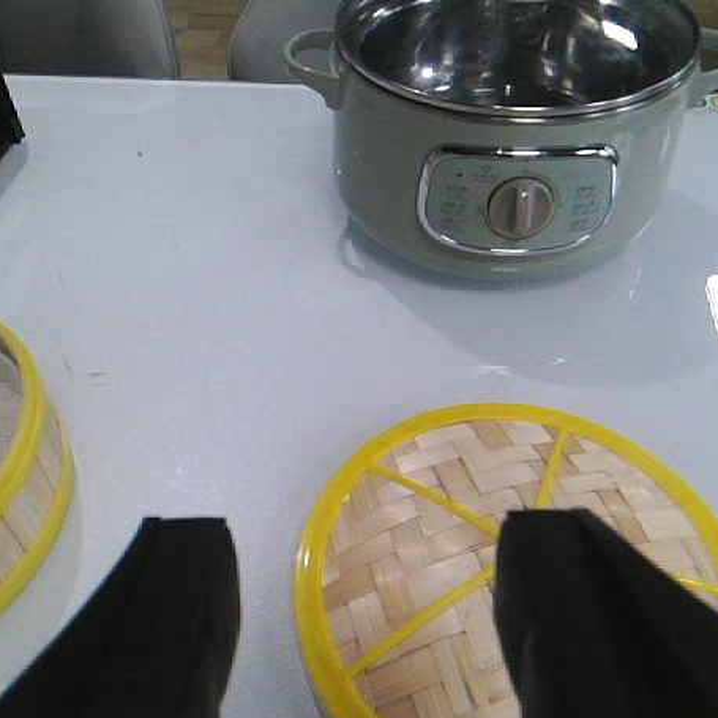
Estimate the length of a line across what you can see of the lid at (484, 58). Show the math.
Real size ≈ 21.5 cm
Edge pixels: (344, 58), (695, 58)
Size in pixels = 695 − 344 = 351 px
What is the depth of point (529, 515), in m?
0.112
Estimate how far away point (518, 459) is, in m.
0.415
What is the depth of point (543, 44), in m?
0.571
